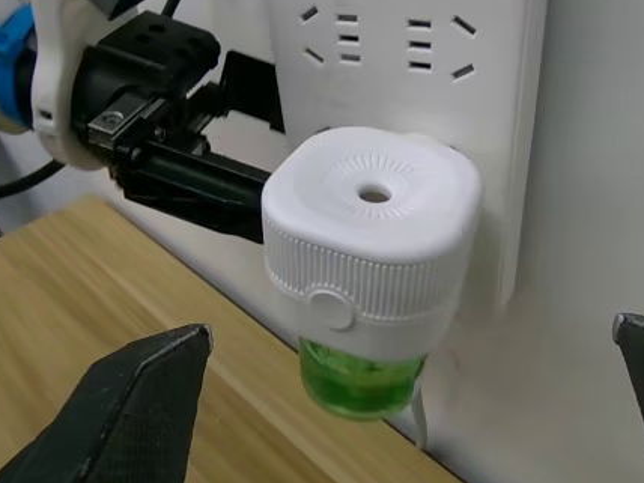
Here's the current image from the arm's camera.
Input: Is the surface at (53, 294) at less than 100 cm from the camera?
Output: yes
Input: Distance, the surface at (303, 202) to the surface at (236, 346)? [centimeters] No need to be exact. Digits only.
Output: 36
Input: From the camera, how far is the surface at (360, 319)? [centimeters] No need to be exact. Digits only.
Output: 15
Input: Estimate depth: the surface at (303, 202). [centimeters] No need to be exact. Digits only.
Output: 15
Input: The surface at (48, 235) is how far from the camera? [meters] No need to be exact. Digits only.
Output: 0.65
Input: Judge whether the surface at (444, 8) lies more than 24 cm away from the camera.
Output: no
